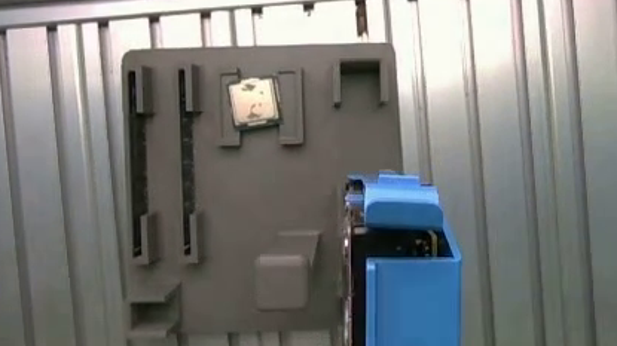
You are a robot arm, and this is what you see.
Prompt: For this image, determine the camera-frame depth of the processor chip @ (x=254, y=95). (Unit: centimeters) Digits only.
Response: 43.3

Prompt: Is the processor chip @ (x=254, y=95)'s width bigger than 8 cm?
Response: No

